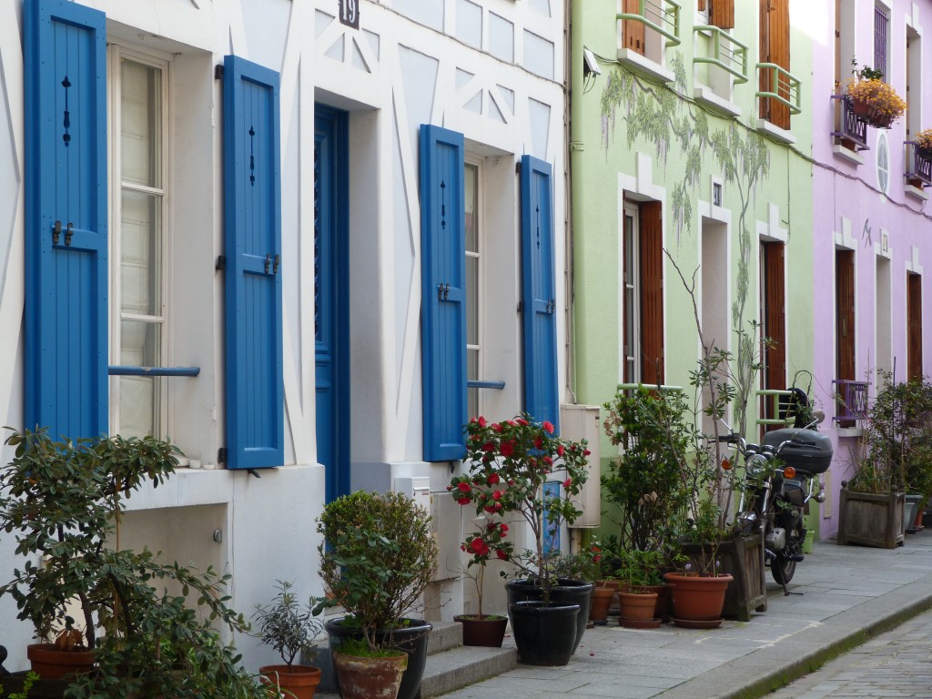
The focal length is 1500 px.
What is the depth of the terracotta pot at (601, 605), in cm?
978.1
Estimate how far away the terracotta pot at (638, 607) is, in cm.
970.3
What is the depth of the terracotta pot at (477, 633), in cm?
827.3
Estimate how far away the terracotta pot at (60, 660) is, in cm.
519.9
